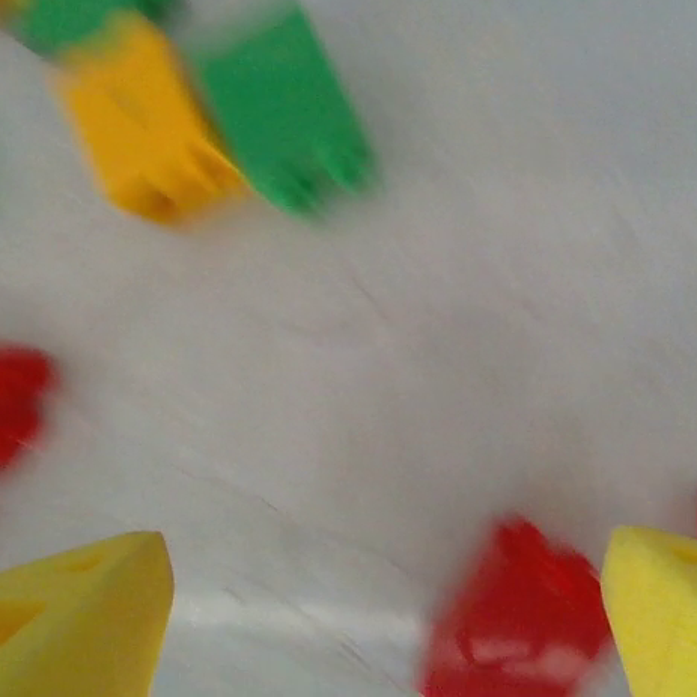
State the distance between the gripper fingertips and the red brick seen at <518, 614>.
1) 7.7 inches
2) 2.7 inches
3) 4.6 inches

2

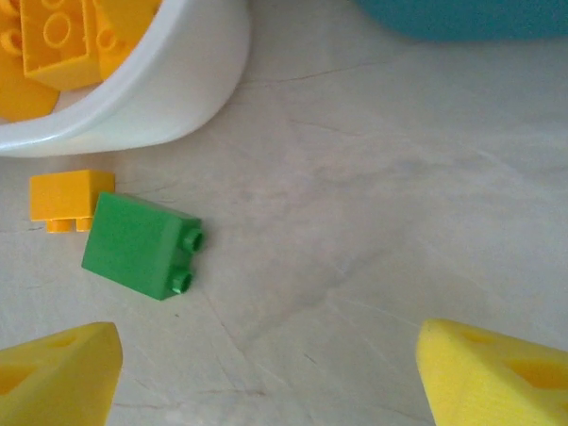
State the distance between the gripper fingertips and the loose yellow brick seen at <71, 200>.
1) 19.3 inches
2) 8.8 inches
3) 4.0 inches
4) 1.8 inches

3

